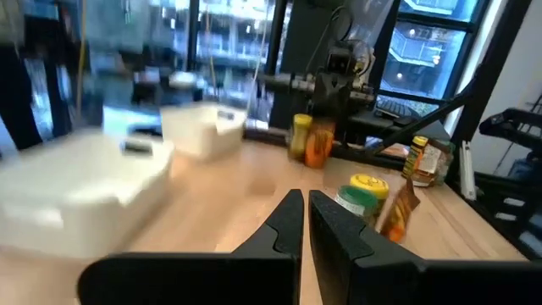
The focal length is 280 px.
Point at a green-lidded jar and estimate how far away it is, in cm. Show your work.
Location: (356, 199)
Endpoints: (339, 188), (374, 211)
Size in the image = sqrt((374 - 339)^2 + (211 - 188)^2) = 42 px
Physical size: about 4.4 cm
Depth = focal length * physical size / size in the image = 280 * 4.4 / 42 = 29.3 cm
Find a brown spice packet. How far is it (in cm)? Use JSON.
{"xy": [405, 202], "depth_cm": 31.5}
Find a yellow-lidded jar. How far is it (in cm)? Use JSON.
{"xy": [369, 183], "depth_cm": 33.8}
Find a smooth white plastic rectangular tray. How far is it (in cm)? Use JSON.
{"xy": [81, 190], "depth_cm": 41.0}
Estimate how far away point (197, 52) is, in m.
3.389
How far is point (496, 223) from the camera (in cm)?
52.4
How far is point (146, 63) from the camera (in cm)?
279.9
